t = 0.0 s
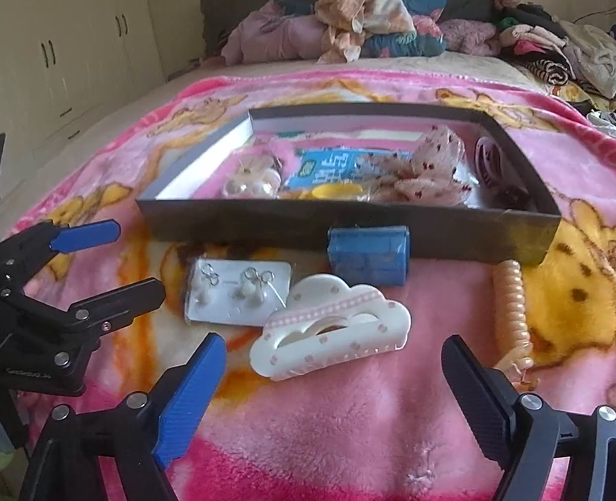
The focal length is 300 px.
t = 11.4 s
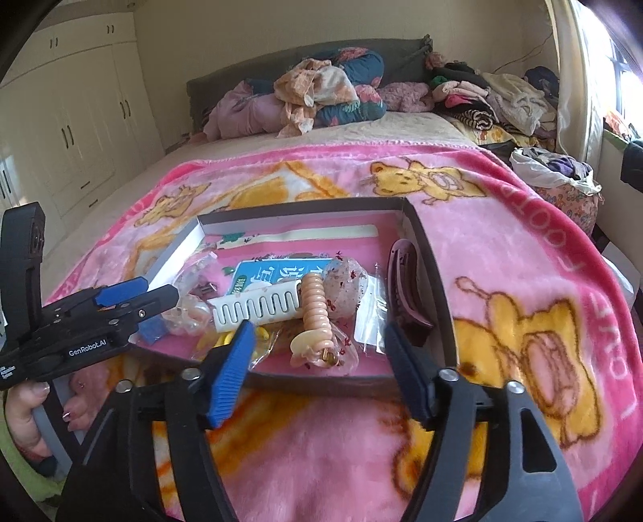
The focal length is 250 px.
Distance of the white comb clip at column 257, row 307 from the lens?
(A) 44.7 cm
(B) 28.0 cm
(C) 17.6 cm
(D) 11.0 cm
C
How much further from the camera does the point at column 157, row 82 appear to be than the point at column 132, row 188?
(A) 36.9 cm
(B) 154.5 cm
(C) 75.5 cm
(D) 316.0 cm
C
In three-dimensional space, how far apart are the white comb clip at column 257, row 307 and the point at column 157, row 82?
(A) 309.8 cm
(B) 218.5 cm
A
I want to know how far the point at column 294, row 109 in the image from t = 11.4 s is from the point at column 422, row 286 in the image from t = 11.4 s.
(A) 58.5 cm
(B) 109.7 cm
B
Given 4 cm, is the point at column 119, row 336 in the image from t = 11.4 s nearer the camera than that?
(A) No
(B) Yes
A
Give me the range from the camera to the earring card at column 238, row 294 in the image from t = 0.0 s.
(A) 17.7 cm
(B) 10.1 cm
A
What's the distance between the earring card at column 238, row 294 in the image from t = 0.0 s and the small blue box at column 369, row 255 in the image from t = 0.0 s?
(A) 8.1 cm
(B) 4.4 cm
A
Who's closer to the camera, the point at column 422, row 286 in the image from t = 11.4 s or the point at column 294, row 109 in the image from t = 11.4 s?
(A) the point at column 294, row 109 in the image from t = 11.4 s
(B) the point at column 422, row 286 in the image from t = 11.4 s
B
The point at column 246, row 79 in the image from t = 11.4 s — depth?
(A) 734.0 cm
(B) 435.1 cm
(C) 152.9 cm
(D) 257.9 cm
C
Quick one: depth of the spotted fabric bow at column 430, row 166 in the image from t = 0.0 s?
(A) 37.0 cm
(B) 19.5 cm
B
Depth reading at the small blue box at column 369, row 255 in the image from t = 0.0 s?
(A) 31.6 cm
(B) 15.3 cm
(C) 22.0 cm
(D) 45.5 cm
B
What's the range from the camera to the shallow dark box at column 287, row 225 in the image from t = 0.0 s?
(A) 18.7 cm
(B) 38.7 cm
A
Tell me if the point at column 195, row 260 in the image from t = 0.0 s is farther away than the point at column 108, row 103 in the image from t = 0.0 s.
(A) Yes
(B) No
B
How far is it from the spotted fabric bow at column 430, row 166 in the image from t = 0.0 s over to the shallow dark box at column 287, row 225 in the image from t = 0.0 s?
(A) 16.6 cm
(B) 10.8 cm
B
